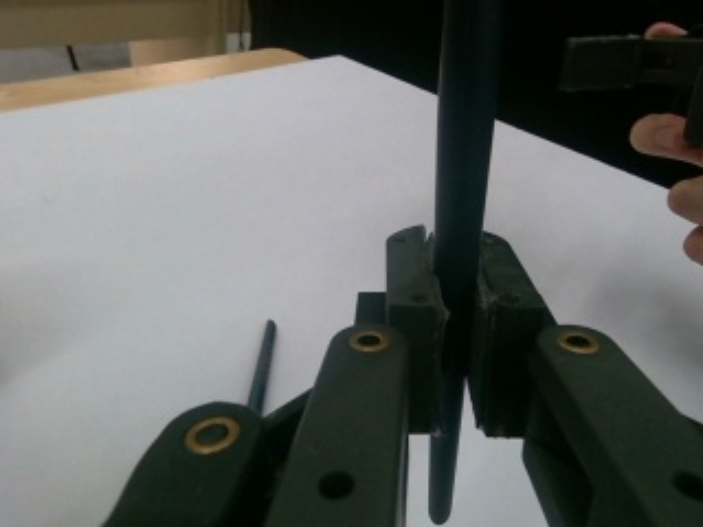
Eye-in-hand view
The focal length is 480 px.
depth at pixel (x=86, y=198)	29.2 centimeters
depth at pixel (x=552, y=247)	33.0 centimeters
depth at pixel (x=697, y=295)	30.5 centimeters
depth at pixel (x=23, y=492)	16.2 centimeters
